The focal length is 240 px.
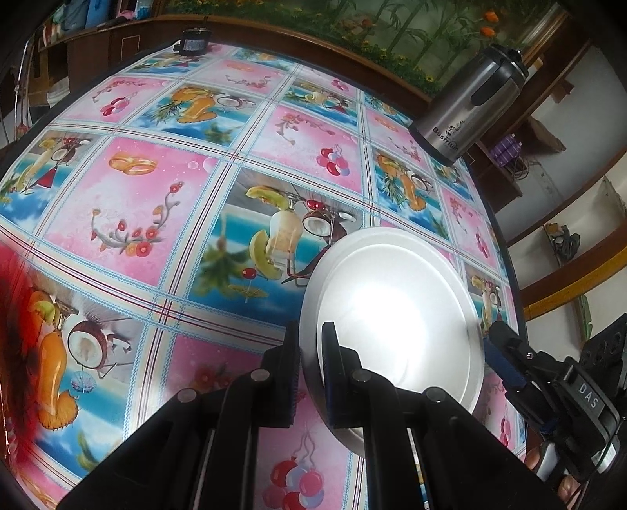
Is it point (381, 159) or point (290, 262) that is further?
point (381, 159)

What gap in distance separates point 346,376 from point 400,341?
10.7 centimetres

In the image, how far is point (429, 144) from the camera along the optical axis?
0.393 metres

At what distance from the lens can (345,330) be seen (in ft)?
0.518

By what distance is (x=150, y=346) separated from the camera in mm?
114

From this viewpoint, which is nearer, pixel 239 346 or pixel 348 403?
pixel 348 403

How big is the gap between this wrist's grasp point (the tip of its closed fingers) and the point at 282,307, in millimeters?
35

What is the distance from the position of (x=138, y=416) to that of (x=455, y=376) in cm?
21.4

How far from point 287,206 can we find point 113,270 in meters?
0.147

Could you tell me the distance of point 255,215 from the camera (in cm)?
18.3

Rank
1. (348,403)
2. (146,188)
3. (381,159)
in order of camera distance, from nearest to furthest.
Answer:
1. (348,403)
2. (146,188)
3. (381,159)

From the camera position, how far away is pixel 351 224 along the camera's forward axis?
0.721ft

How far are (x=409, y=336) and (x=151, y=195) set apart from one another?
0.755 ft

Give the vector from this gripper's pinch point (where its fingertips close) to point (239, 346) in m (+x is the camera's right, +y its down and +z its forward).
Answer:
(-0.043, 0.014, 0.007)

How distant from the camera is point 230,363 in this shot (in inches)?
5.14

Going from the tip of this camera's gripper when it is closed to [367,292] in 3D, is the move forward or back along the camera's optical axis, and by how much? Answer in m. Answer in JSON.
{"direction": "forward", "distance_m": 0.034}

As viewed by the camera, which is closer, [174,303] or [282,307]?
[174,303]

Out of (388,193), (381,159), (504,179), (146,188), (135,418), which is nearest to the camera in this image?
(135,418)

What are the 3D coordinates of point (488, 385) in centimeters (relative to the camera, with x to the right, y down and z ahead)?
(21.5, 14.5, 20.8)

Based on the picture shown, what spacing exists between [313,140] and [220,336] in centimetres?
23.6

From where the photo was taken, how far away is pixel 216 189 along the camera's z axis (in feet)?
0.588

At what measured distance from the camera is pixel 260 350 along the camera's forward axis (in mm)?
141

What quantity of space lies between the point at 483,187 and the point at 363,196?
1.404 m

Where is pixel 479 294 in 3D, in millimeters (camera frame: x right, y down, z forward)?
(229, 39, 268)

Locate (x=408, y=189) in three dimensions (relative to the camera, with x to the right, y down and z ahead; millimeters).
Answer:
(132, -103, 297)

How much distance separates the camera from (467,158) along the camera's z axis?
109.2 centimetres

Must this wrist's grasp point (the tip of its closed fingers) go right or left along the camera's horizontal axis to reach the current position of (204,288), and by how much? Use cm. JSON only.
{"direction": "left", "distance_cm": 6.8}
